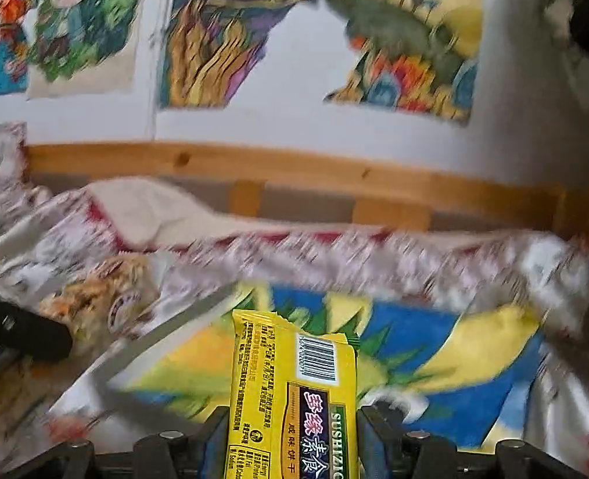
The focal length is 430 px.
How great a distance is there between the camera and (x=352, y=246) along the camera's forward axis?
570 mm

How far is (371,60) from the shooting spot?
2.192 ft

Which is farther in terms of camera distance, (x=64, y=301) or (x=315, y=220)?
(x=315, y=220)

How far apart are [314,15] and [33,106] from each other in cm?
57.3

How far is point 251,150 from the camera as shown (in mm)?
662

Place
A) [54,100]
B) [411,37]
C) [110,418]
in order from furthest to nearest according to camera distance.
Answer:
1. [54,100]
2. [411,37]
3. [110,418]

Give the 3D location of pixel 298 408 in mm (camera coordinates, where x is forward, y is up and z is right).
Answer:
(127, -52, 1)

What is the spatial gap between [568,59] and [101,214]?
704mm

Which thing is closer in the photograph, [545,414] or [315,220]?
[545,414]

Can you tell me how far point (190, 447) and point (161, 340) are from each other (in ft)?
1.159

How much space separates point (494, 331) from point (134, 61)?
0.716 meters

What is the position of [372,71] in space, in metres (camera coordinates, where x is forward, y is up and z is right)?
(0.672, 0.279, 0.125)

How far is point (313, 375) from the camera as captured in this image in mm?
139

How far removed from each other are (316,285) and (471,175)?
30.1 centimetres

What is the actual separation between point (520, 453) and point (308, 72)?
69.0cm

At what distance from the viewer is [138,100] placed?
727 mm

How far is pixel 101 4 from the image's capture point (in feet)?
2.266

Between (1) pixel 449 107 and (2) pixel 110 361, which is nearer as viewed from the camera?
(2) pixel 110 361

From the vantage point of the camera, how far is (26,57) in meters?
0.729

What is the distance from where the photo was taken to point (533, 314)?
383 mm

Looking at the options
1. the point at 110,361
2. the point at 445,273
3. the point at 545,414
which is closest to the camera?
the point at 545,414

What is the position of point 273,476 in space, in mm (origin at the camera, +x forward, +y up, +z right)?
(106, -64, -6)

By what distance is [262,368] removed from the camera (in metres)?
0.137
